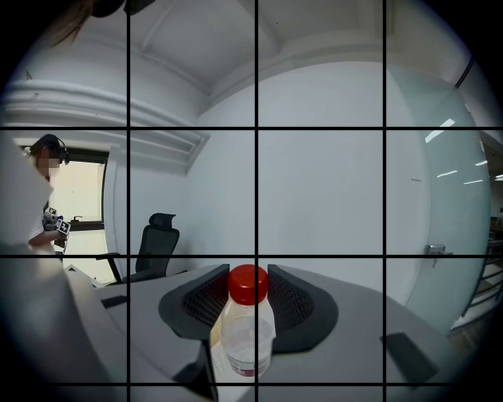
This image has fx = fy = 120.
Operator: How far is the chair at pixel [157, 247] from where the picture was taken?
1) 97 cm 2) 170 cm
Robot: 1
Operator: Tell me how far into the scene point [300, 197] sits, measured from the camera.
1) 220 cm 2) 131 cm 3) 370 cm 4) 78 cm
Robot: 4
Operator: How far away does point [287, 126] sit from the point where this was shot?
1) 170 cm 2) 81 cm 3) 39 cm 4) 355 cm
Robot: 2
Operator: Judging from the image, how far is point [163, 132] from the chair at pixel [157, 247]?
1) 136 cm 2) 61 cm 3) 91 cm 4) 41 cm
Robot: 1
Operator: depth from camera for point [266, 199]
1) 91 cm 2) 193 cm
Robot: 1
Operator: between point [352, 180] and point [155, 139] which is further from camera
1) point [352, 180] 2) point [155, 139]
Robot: 2
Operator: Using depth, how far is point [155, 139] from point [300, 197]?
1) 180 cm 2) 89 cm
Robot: 1
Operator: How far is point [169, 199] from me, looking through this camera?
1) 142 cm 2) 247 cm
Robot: 1
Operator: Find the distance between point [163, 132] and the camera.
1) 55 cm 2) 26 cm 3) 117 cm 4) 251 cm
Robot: 3
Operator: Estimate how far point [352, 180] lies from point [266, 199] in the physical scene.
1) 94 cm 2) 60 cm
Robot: 2
